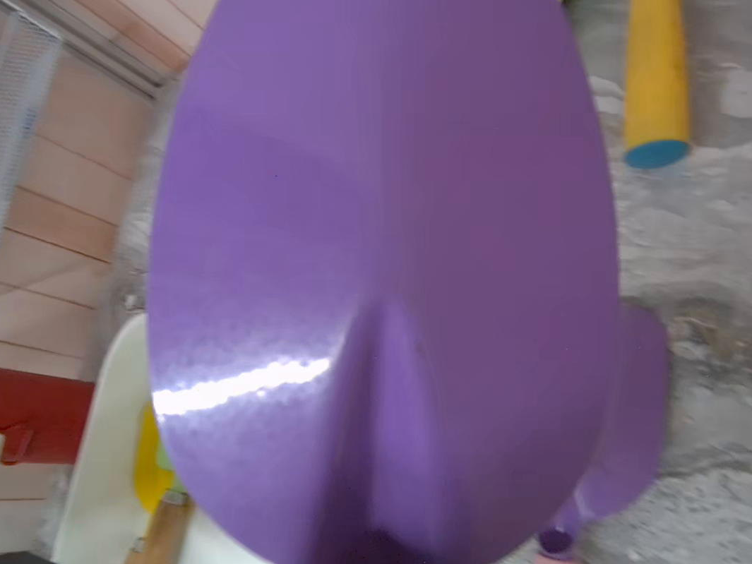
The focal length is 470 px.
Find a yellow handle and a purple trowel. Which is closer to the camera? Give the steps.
Yellow handle: pixel (654, 73), depth ~ 20.5 cm
Purple trowel: pixel (385, 330), depth ~ 6.3 cm
Depths: 6.3 < 20.5
Closer: purple trowel
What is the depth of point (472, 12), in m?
0.060
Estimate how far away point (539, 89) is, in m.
0.062
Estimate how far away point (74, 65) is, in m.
0.654
